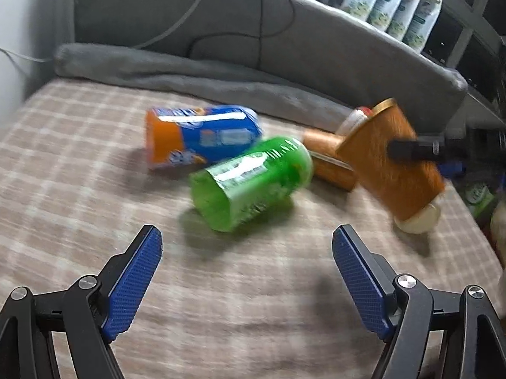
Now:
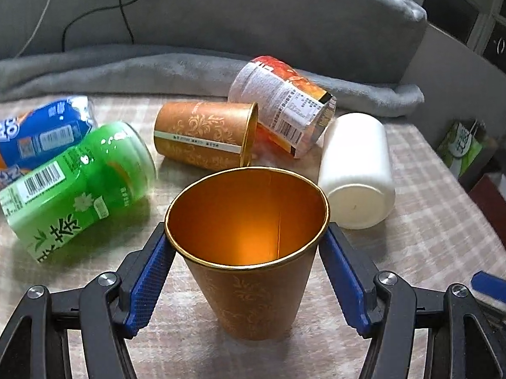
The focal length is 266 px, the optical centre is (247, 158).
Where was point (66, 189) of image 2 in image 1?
[268, 178]
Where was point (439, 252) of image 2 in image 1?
[459, 260]
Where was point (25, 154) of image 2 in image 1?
[205, 143]
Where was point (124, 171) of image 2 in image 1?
[300, 172]
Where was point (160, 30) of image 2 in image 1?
[281, 65]
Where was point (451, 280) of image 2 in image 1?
[467, 281]
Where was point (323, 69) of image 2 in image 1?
hidden
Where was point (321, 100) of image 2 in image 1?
hidden
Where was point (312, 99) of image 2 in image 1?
hidden
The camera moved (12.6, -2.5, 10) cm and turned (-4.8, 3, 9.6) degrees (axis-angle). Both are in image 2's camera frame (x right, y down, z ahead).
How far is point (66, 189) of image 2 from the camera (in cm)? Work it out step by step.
Match in image 1: (268, 178)
Lens distortion: too large to triangulate
Estimated depth ≈ 14.3 cm
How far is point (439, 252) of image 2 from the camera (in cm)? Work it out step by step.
Match in image 1: (459, 260)
Lens distortion: too large to triangulate
Estimated depth ≈ 22.4 cm
